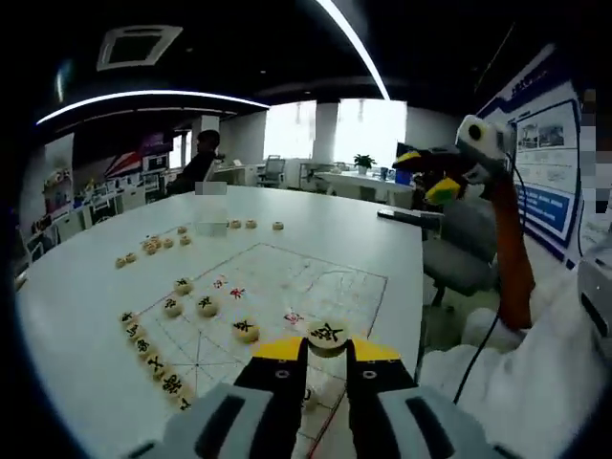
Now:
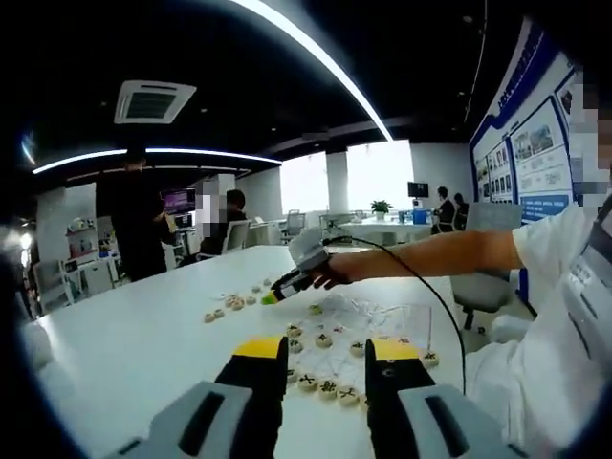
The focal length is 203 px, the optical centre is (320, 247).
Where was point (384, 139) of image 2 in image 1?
[381, 97]
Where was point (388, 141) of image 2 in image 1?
[385, 99]
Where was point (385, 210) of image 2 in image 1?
[368, 166]
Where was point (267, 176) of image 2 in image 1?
[252, 120]
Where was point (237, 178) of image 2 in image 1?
[221, 120]
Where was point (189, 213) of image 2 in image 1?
[164, 154]
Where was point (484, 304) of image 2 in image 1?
[458, 283]
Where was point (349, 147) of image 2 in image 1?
[342, 100]
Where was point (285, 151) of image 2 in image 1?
[274, 96]
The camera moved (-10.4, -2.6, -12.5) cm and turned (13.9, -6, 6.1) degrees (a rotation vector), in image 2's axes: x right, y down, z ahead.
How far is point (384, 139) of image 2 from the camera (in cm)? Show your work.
Match in image 1: (381, 97)
Lens distortion: too large to triangulate
Depth by eye ≈ 431.5 cm
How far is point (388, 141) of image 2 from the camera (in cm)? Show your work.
Match in image 1: (385, 99)
Lens distortion: too large to triangulate
Depth by eye ≈ 421.4 cm
